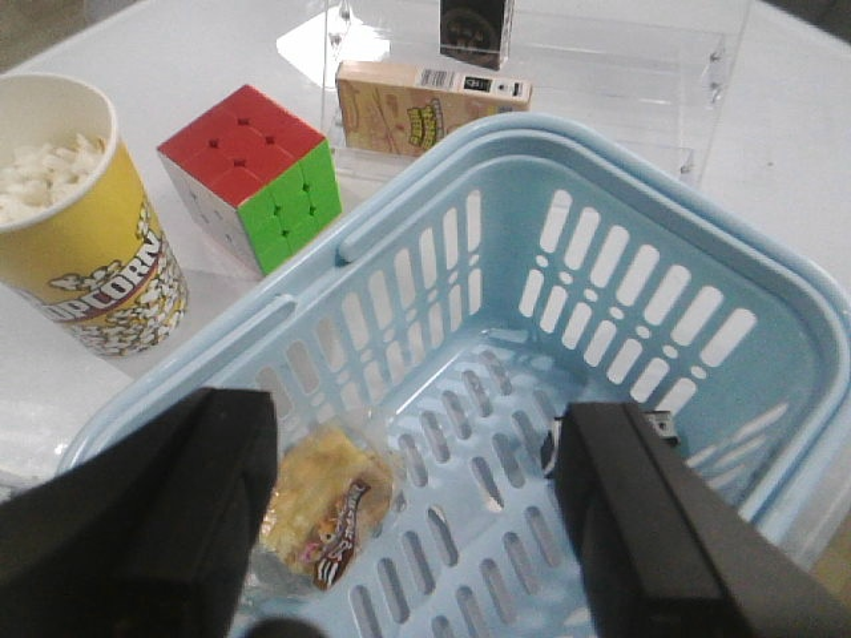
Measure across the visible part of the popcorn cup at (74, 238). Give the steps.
Actual size ~ 20.3 cm
Endpoints: (7, 76), (125, 358)
Size in the image = sqrt((125 - 7)**2 + (358 - 76)**2) = 306 px
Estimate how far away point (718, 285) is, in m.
0.325
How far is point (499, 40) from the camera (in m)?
0.512
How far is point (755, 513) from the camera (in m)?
0.247
